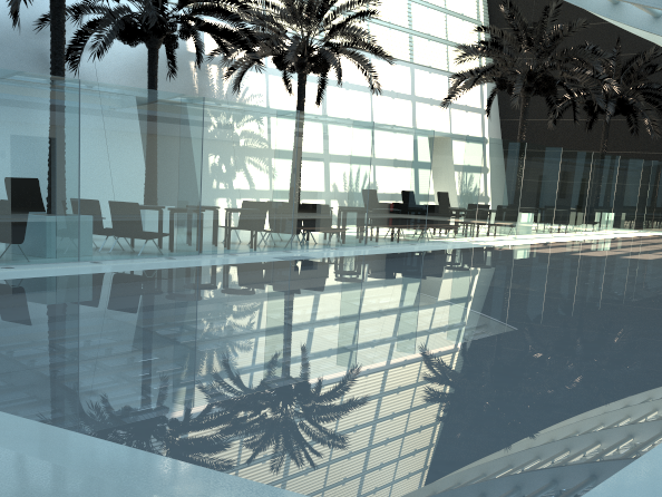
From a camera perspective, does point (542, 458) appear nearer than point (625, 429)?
Yes

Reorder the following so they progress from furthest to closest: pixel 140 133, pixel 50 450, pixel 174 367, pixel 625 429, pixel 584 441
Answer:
pixel 140 133 > pixel 174 367 > pixel 625 429 > pixel 584 441 > pixel 50 450

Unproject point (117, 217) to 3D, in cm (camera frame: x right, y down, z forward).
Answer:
(-335, -49, 1535)

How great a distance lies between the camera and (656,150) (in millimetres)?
40734

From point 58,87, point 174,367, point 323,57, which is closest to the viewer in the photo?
point 174,367

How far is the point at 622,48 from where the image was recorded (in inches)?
1632

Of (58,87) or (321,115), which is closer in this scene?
(58,87)

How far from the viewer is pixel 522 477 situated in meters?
4.91

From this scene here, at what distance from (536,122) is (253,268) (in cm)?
2976

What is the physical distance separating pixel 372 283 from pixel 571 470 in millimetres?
9240

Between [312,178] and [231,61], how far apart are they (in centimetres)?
714

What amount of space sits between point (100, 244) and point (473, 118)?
2883cm

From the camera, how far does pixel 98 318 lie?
945 centimetres

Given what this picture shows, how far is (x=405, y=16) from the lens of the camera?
124ft

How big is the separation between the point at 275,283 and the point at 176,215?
363cm

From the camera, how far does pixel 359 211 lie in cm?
2157

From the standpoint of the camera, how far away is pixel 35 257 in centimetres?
1397

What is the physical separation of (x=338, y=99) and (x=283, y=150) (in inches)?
570

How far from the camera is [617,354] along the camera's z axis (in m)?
9.06

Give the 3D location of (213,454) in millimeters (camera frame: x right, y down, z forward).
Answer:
(-607, 1062, 4949)

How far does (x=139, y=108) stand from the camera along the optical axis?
15.6m

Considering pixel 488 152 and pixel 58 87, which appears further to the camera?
pixel 488 152

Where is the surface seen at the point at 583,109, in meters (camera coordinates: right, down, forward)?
(9.34, -5.00, 38.89)
